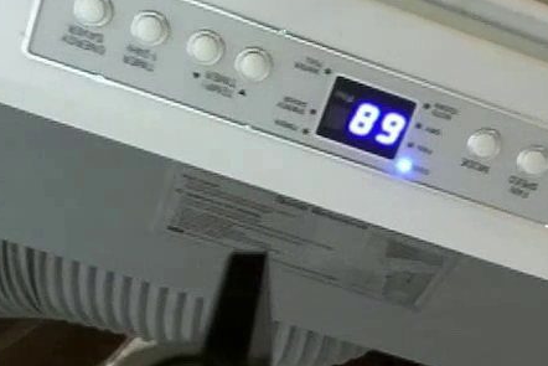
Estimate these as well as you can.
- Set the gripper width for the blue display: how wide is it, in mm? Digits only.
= 40
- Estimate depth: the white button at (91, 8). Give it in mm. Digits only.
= 398
